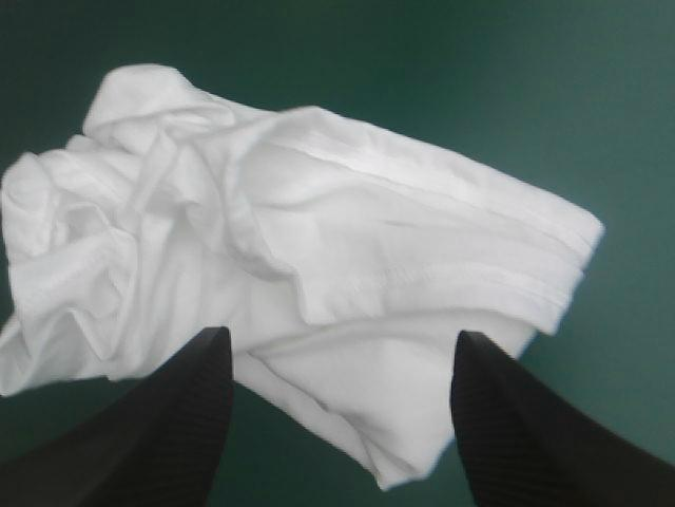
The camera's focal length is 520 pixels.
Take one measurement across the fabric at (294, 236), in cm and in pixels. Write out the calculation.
Actual size ~ 14.0 cm
Opposite edges: (256, 392), (325, 111)
Size in the image = sqrt((325 - 256)**2 + (392 - 111)**2) = 289 px
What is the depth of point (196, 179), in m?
0.201
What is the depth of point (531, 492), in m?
0.078
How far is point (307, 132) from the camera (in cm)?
21.8
